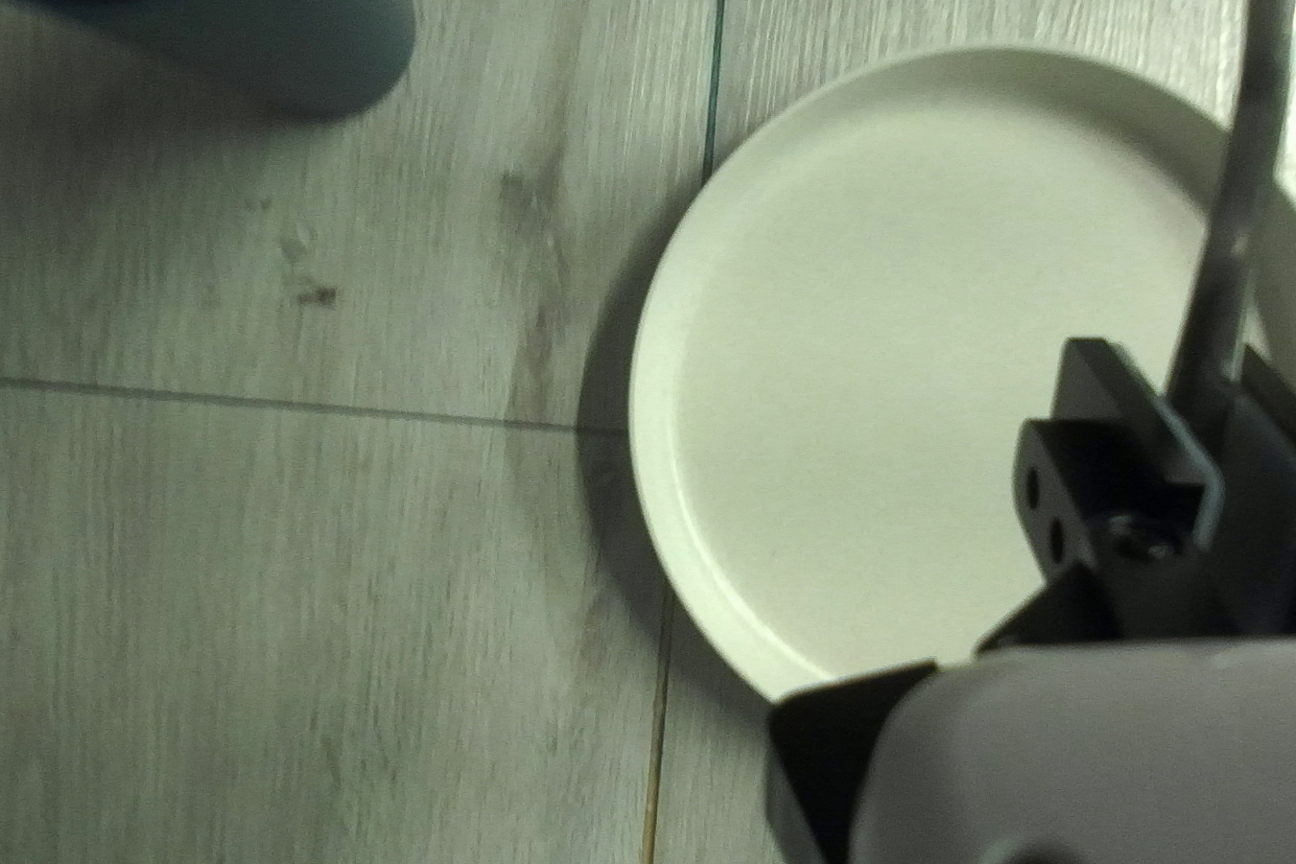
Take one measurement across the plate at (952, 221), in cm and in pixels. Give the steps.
Physical size ≈ 23.4 cm
Opposite edges: (714, 645), (1069, 56)
Size in the image = √((1069 - 714)² + (645 - 56)²) = 688 px
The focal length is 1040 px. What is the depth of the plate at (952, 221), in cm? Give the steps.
Distance = focal length · physical size / size in the image = 1040 · 23.4 / 688 = 35.4 cm
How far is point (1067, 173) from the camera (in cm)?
37.0
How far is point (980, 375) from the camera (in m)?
0.37
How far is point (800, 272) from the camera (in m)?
0.37
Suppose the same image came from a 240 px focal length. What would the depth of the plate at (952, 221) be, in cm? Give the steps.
Distance = focal length · physical size / size in the image = 240 · 23.4 / 688 = 8.2 cm
